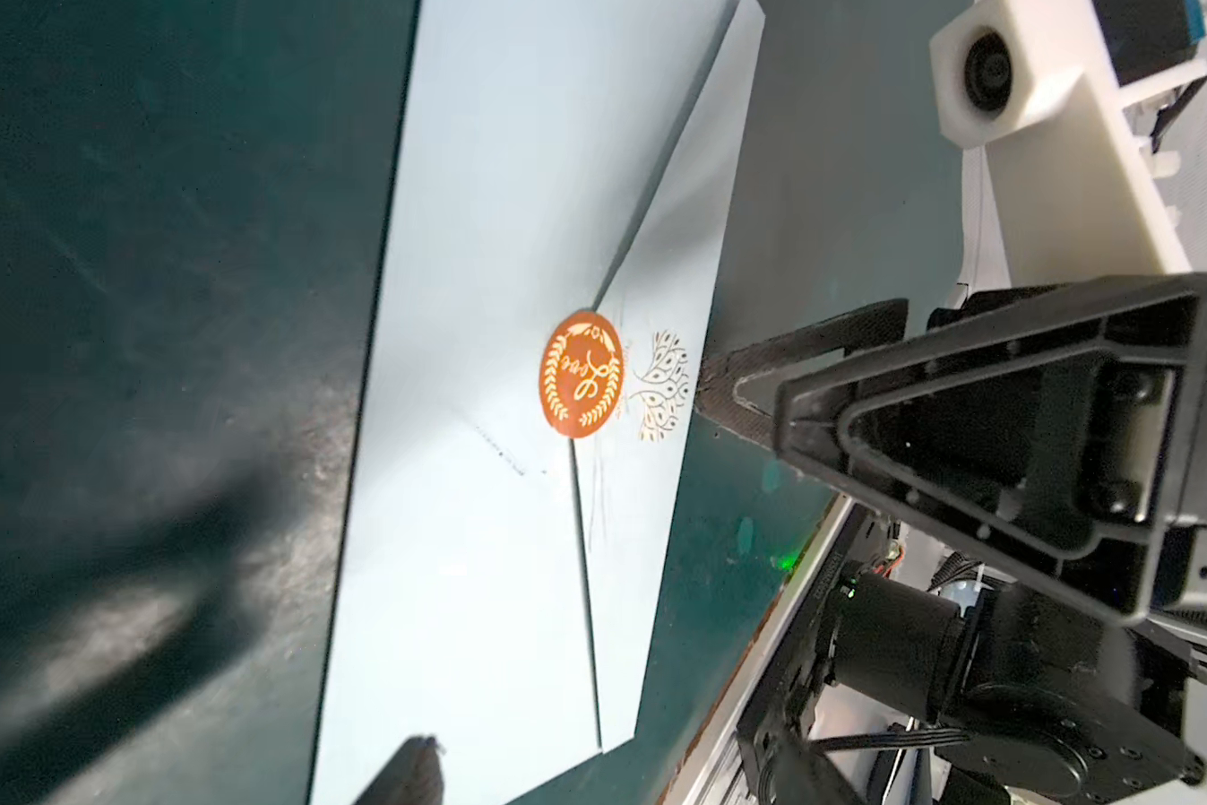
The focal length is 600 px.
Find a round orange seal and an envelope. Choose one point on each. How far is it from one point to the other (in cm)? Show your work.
Round orange seal: at (583, 352), depth ≈ 15.7 cm
Envelope: at (590, 28), depth ≈ 13.7 cm
Gap in the image plane ≈ 6.7 cm
Depth gap = 15.7 - 13.7 = 2.0 cm
Straight-line distance = sqrt(gap in the image plane^2 + depth gap^2) = sqrt(6.7^2 + 2.0^2) = 7.0 cm
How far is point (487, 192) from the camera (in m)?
0.125
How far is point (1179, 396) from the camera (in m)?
0.116
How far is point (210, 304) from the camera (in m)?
0.091
